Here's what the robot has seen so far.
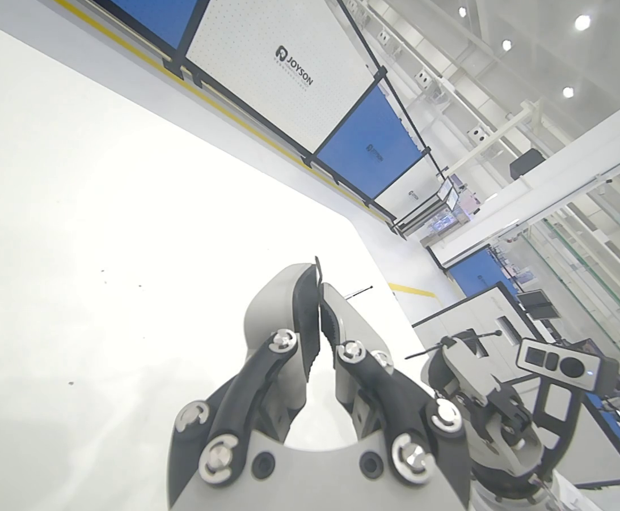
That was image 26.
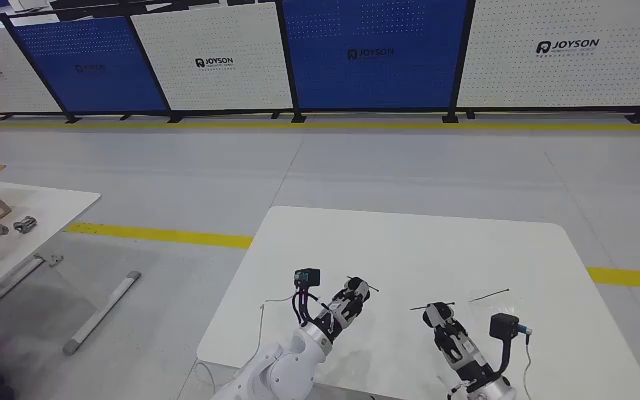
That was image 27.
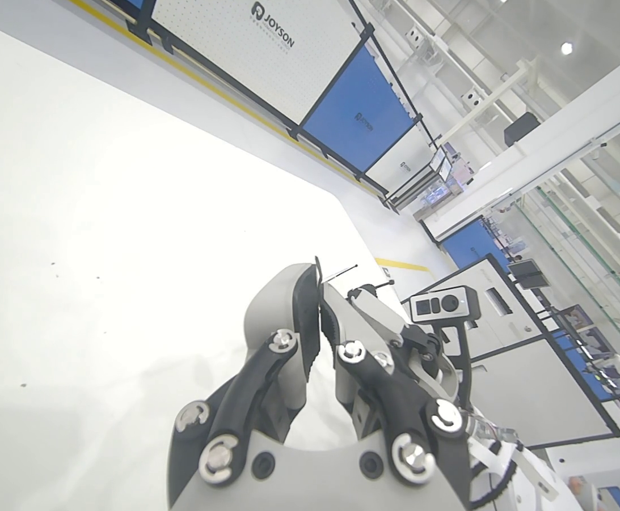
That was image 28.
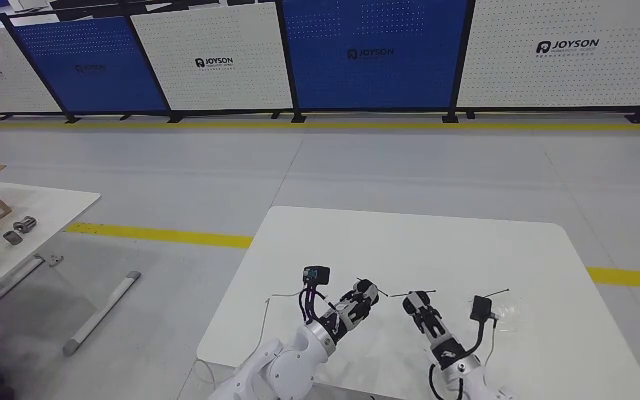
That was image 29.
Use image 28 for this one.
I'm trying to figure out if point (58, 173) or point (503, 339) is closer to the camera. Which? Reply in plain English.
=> Of point (58, 173) and point (503, 339), the shallower in depth is point (58, 173).
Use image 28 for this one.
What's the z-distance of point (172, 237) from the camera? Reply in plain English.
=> The distance from the camera to point (172, 237) is 30 centimeters.
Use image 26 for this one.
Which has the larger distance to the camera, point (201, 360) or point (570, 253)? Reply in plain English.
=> Of the pair point (201, 360) and point (570, 253), the one farther out is point (570, 253).
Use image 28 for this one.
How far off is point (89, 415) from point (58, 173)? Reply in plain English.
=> The segment joining point (58, 173) and point (89, 415) has a length of 22 centimeters.
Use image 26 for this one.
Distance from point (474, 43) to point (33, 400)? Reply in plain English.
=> The vector from point (33, 400) to point (474, 43) has a length of 636 centimeters.
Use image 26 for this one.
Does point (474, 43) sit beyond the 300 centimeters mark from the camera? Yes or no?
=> Yes
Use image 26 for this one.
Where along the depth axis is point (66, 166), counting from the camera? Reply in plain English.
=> The camera is separated from point (66, 166) by 25 centimeters.
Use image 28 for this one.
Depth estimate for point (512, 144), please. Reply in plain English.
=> In camera coordinates, point (512, 144) has a depth of 338 centimeters.
